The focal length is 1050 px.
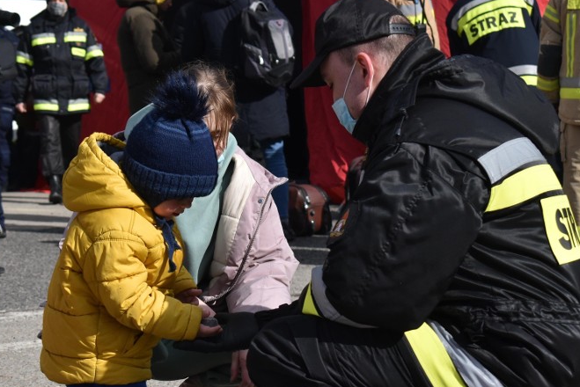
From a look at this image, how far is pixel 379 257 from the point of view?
7.97 ft

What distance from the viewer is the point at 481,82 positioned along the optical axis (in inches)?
103

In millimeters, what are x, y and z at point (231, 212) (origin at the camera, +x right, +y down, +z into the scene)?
(-183, 60, 3308)

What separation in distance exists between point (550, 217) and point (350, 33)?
0.70 m

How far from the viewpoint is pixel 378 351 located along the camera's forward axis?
2.63 metres

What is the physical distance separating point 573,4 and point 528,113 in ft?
14.0

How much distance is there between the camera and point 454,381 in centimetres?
254

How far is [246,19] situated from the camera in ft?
22.8

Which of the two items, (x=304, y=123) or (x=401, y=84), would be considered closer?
(x=401, y=84)

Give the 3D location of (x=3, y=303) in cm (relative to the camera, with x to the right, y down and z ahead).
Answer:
(-161, 61, 589)

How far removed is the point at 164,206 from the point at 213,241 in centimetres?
44

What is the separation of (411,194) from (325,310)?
41 centimetres

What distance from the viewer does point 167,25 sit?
11.2 meters

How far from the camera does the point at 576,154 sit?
672cm

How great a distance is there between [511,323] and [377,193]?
457 mm

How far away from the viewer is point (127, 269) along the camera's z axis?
9.31ft

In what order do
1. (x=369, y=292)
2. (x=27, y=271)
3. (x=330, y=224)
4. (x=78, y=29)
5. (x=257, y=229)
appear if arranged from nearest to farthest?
(x=369, y=292) → (x=257, y=229) → (x=27, y=271) → (x=330, y=224) → (x=78, y=29)

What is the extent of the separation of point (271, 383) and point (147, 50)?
527 cm

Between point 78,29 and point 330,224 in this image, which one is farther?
point 78,29

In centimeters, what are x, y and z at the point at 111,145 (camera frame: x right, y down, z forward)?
(-54, -15, 318)

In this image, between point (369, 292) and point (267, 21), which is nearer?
point (369, 292)

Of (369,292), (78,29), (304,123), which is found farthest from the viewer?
(304,123)

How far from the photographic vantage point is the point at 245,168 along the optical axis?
11.1 feet
